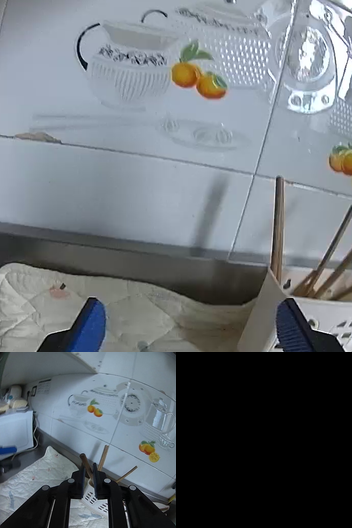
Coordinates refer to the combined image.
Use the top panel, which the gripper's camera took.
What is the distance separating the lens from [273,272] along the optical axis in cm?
31.5

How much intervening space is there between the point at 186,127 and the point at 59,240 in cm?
20.0

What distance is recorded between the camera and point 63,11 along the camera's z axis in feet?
0.972

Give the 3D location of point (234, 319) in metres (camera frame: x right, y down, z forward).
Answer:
(0.077, 0.189, 0.382)

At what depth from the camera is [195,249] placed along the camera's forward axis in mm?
396

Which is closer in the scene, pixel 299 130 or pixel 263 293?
pixel 263 293

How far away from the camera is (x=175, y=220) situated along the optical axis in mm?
385

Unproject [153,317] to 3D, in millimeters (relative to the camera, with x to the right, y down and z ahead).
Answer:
(-30, 179, 371)

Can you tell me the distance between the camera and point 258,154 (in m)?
0.373

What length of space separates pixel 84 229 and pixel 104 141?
0.112 meters

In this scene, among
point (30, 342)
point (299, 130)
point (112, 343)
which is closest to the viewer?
point (30, 342)

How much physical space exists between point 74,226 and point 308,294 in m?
0.294

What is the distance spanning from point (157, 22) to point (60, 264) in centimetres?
30.2

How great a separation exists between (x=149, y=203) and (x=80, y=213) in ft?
0.283

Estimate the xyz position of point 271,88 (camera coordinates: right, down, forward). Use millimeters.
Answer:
(111, -106, 351)

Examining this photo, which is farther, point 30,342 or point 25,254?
point 25,254

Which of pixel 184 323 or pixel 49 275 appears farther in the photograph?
pixel 184 323

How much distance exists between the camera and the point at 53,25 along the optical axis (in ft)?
0.982

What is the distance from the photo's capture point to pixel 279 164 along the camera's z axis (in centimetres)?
38.0

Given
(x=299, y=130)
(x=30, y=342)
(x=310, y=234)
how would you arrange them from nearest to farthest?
(x=30, y=342), (x=299, y=130), (x=310, y=234)

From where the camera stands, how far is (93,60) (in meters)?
0.318

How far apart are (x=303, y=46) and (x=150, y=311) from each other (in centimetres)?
38.2

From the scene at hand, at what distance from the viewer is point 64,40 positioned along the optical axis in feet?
1.006
